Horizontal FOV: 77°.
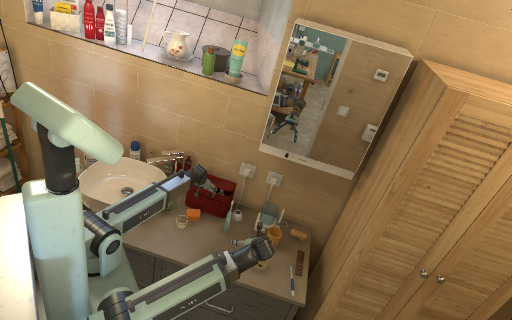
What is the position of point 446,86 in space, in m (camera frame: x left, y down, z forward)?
(-0.623, -0.240, 1.062)

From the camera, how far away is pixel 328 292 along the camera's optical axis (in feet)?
5.387

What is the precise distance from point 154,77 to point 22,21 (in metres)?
0.741

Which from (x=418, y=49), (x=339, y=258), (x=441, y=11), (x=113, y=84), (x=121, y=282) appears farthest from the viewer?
(x=113, y=84)

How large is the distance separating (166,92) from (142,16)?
528 millimetres

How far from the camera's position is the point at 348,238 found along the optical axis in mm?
1590

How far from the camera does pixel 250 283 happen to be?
5.049ft

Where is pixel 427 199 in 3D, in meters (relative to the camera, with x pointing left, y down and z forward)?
(-0.666, 0.153, 1.262)

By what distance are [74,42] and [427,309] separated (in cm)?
220.4

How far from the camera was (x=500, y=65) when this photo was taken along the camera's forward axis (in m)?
1.337

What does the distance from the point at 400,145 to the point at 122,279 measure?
1148 mm

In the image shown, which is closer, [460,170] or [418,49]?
[460,170]

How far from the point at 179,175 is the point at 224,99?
49.8 cm

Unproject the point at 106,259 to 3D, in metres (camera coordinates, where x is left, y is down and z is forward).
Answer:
(0.485, 0.323, 1.053)

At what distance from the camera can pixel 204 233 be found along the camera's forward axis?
173.0 cm

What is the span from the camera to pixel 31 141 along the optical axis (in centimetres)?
208.8

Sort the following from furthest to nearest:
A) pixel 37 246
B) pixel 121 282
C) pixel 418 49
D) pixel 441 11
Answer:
pixel 418 49 → pixel 441 11 → pixel 121 282 → pixel 37 246

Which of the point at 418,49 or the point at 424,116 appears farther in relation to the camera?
the point at 418,49

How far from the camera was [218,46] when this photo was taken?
5.846ft

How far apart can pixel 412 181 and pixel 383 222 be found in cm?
22.4

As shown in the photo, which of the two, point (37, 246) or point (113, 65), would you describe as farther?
point (113, 65)

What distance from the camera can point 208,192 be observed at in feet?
5.827

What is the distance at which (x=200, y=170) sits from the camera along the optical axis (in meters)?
1.485
